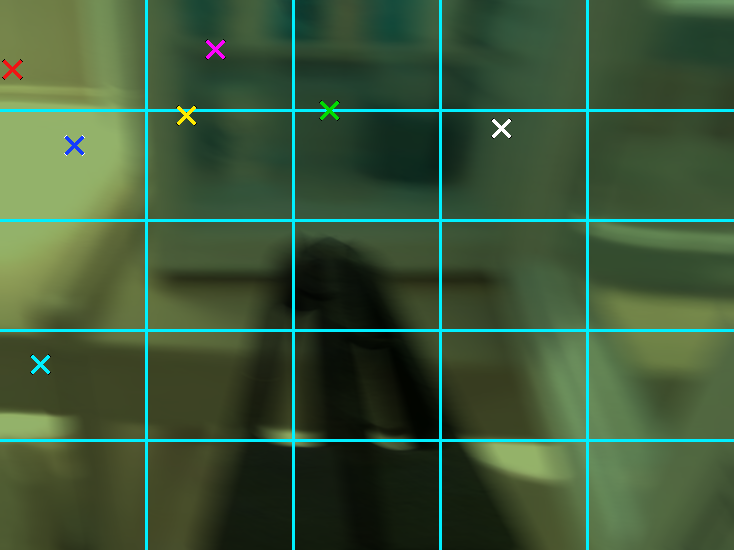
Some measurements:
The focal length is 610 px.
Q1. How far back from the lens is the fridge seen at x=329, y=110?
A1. 0.738 metres

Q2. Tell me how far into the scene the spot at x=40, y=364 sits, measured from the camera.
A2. 0.502 metres

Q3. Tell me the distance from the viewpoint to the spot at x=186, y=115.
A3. 0.531 metres

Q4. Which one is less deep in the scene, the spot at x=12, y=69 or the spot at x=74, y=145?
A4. The spot at x=74, y=145

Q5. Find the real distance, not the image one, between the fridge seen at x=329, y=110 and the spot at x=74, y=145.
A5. 0.402 metres

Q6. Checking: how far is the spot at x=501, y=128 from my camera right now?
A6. 0.607 metres

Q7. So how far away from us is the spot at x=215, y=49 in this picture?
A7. 0.559 metres

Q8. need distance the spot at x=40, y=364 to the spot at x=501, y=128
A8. 0.472 metres

